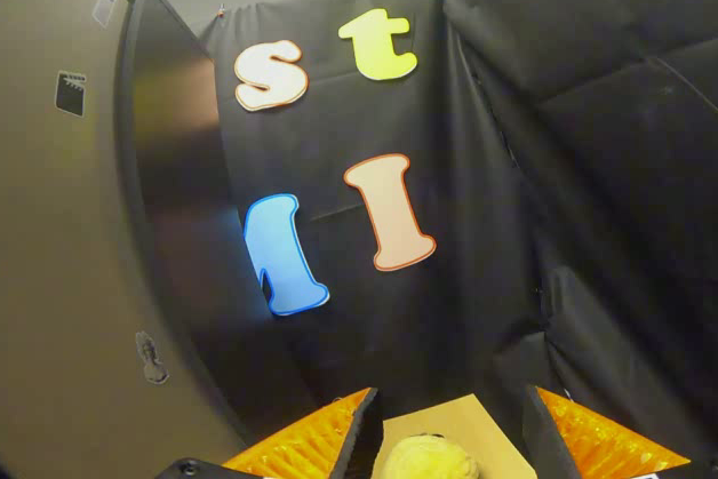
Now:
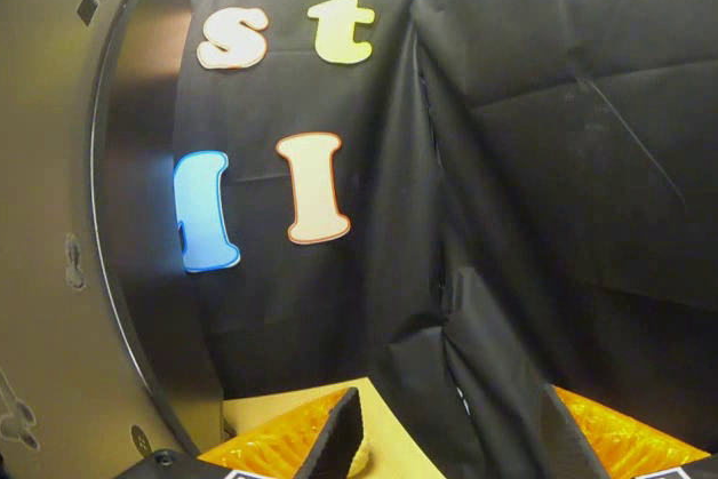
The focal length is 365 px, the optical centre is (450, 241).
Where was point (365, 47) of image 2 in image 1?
[409, 58]
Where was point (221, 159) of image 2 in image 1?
[290, 200]
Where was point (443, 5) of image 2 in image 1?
[475, 0]
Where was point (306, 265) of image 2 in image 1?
[398, 291]
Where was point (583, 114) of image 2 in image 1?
[658, 97]
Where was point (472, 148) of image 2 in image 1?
[547, 145]
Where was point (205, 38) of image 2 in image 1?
[239, 80]
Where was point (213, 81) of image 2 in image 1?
[261, 123]
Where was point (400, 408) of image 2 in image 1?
[506, 420]
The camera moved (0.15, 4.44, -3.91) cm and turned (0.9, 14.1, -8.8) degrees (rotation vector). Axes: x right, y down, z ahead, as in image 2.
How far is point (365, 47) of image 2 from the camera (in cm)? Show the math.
In image 1: (409, 58)
Lens distortion: too large to triangulate
Estimated depth ≈ 93.5 cm
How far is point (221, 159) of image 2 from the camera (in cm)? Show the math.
In image 1: (290, 200)
Lens distortion: too large to triangulate
Estimated depth ≈ 71.2 cm
